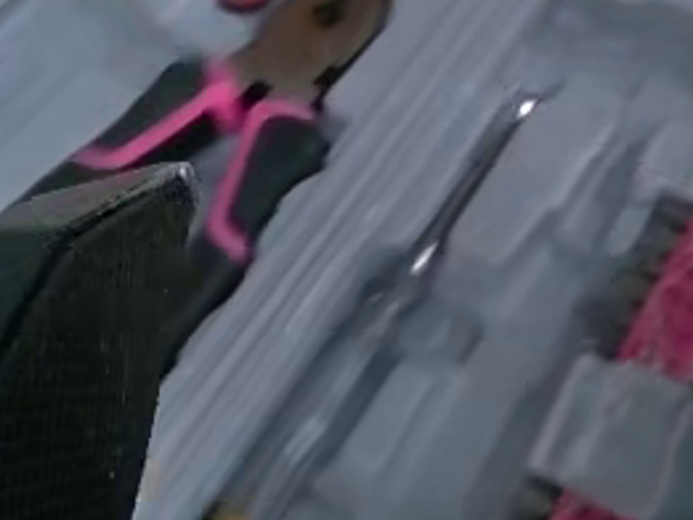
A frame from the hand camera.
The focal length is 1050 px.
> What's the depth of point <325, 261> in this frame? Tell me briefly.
Seen from the camera, point <325, 261> lies at a depth of 23.9 cm.
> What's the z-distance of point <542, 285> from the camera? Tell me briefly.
The camera is separated from point <542, 285> by 24.4 cm.
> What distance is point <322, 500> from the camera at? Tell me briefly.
Seen from the camera, point <322, 500> lies at a depth of 22.5 cm.
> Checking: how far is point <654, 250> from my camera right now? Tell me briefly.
Point <654, 250> lies at roughly 24.3 cm from the camera.
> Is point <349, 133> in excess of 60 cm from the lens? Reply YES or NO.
NO
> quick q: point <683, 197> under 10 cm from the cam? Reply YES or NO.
NO
